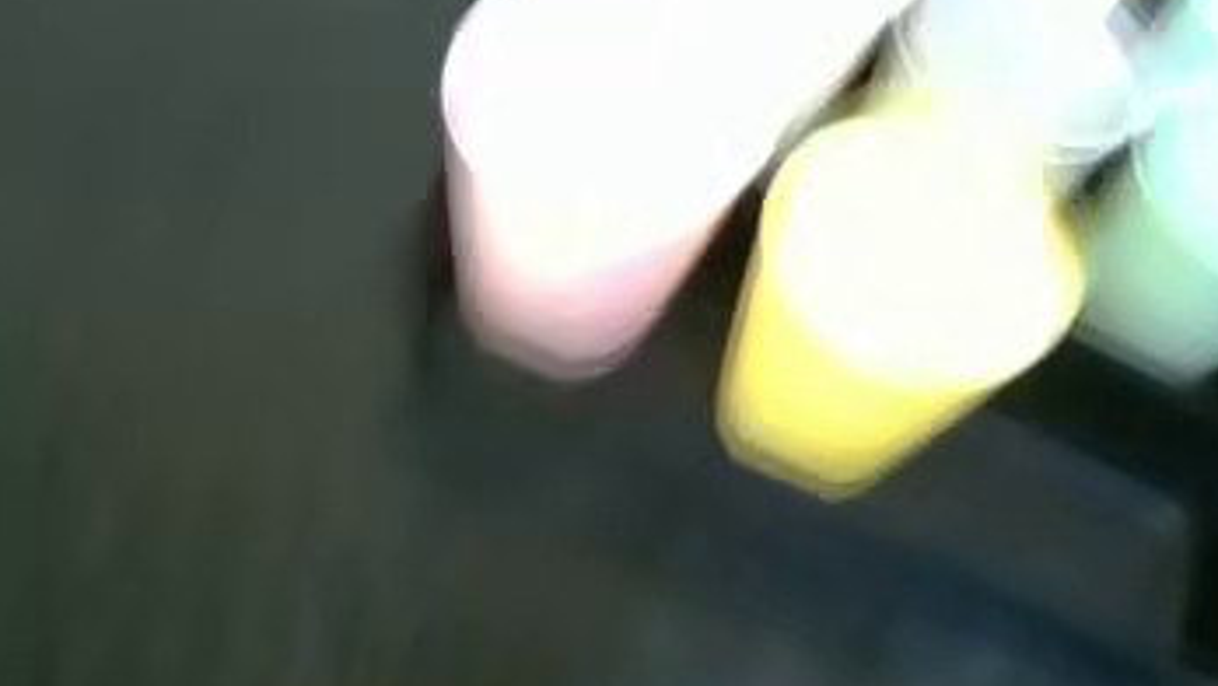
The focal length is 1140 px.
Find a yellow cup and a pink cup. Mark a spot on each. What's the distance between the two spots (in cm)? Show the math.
Yellow cup: pixel (911, 278), depth: about 28.8 cm
Pink cup: pixel (603, 148), depth: about 29.0 cm
Offset in the image plane: about 8.5 cm
Depth offset = 29.0 - 28.8 = 0.2 cm
Distance = sqrt(offset in the image plane^2 + depth offset^2) = sqrt(8.5^2 + 0.2^2) = 8.5 cm
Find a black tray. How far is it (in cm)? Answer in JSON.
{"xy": [1100, 456], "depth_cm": 37.1}
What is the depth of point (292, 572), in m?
0.294
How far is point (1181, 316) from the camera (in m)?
0.338
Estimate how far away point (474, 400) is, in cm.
33.3
